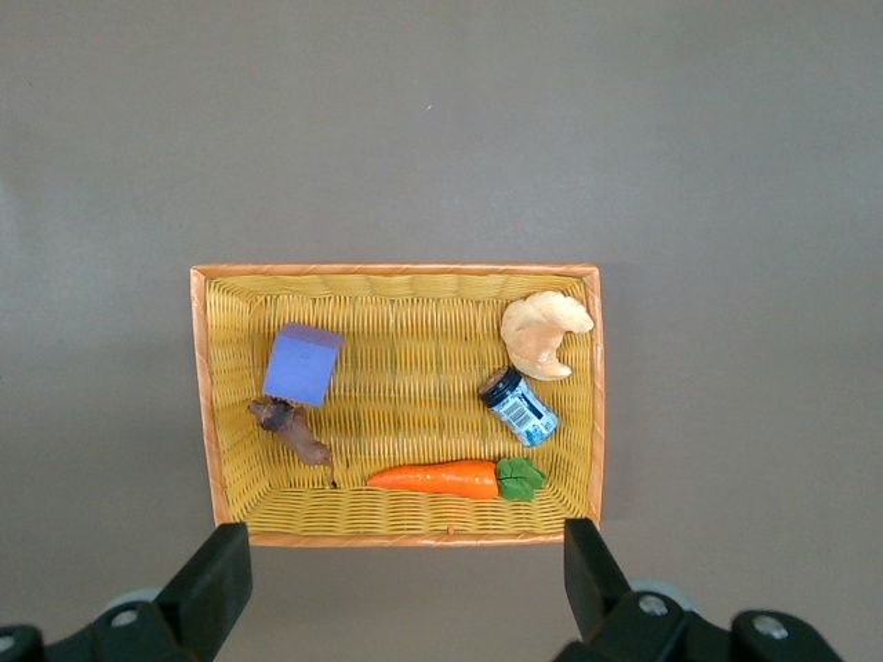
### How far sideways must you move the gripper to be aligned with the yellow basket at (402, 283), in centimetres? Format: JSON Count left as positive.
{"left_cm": 2.8}

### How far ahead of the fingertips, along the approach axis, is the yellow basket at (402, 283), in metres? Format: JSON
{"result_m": 0.382}

